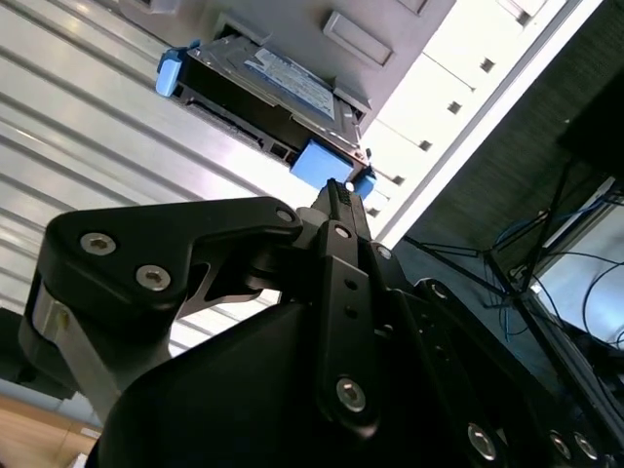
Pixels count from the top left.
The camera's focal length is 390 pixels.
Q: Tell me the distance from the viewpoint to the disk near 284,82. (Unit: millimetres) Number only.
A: 224
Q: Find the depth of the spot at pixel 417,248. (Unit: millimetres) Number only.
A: 1374
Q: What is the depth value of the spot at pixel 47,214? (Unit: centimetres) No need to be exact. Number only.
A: 39
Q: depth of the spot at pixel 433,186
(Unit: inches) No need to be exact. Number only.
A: 14
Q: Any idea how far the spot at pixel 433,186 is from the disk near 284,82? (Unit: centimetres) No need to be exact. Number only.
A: 20
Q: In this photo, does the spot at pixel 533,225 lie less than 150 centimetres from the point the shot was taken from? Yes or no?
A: Yes
